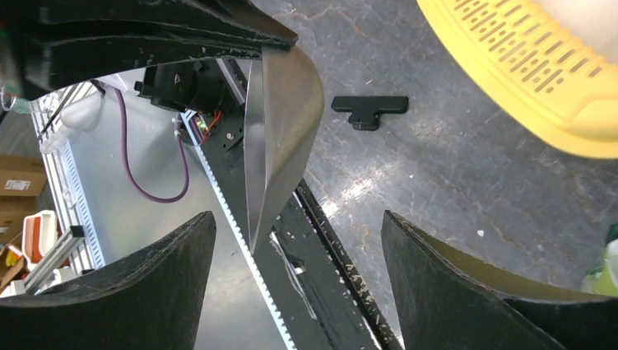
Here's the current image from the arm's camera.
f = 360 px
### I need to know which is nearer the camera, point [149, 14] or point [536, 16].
Point [149, 14]

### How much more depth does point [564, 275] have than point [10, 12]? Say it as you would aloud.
Two hundred twenty-nine millimetres

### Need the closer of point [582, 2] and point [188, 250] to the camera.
Point [188, 250]

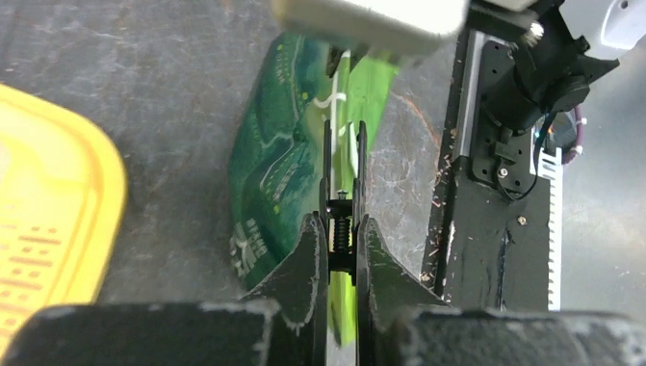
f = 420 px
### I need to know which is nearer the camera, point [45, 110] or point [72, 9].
Point [45, 110]

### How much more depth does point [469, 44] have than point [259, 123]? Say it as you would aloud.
Two hundred seven millimetres

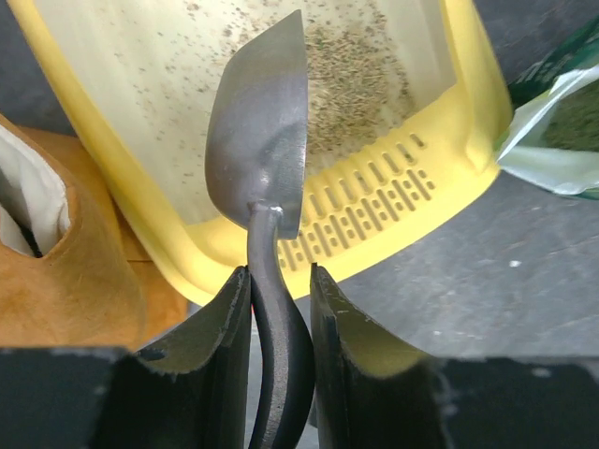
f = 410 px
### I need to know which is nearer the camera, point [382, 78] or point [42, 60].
Point [42, 60]

